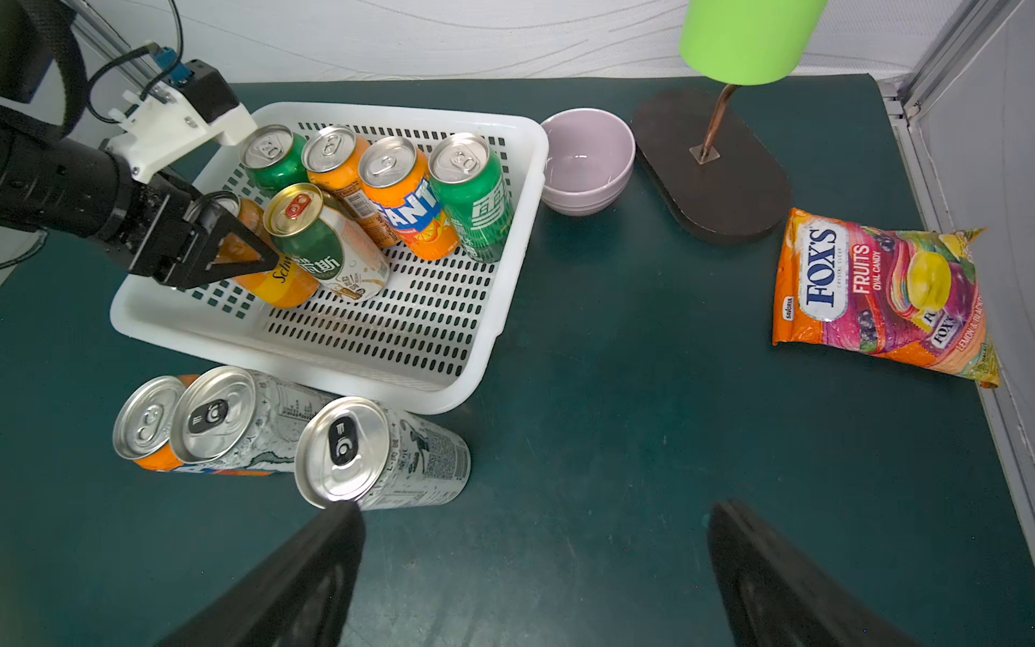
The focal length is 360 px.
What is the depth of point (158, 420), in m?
0.253
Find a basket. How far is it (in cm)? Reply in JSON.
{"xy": [400, 349], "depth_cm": 38.0}
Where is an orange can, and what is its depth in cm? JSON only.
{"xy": [393, 165], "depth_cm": 32.4}
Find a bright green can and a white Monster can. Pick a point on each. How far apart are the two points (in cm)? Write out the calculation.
Bright green can: at (465, 167), depth ≈ 31.3 cm
White Monster can: at (375, 456), depth ≈ 19.5 cm
Gap across the image ≈ 19.3 cm
Depth gap = 31.3 − 19.5 = 11.8 cm
Straight-line distance = √(gap across the image² + depth gap²) = √(19.3² + 11.8²) = 22.6 cm
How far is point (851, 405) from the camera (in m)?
0.310
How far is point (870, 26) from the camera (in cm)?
41.3
